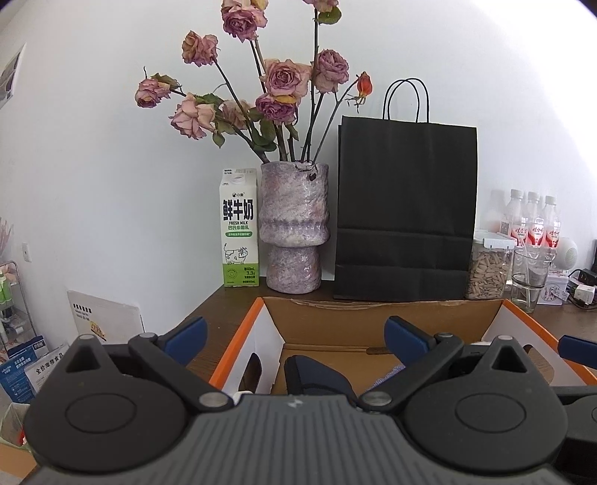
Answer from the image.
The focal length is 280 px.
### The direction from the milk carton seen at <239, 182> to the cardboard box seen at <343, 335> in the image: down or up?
down

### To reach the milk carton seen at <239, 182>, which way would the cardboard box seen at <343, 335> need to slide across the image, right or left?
left

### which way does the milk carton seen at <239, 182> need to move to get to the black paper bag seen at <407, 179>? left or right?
right

